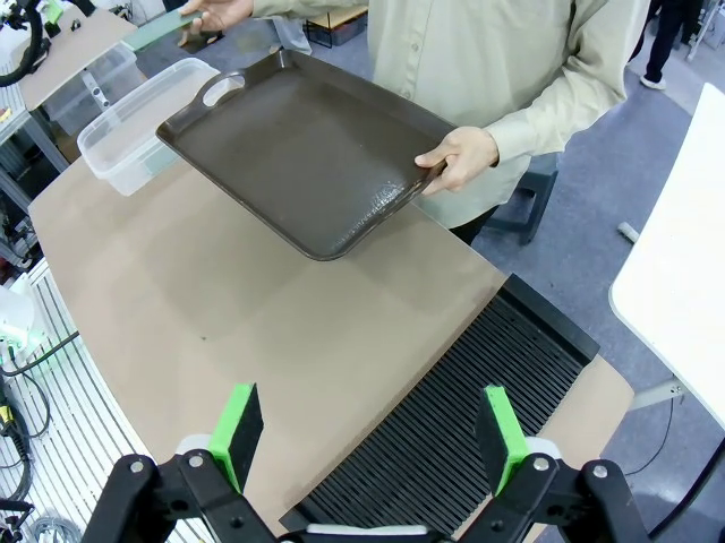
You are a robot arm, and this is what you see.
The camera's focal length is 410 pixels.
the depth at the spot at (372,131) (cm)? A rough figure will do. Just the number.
56
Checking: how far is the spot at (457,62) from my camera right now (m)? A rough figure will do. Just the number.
0.53
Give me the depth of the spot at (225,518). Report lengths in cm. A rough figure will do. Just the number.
8
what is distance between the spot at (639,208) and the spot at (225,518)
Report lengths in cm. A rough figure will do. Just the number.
227
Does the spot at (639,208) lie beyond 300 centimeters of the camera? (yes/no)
no
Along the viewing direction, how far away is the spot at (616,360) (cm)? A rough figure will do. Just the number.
145
